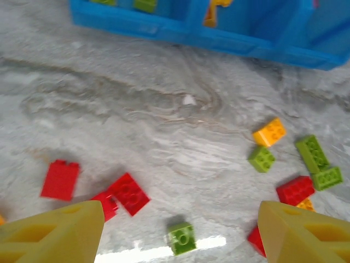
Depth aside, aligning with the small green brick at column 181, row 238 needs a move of 0.3cm right and 18.1cm down.
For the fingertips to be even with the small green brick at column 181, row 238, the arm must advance 12.8cm.
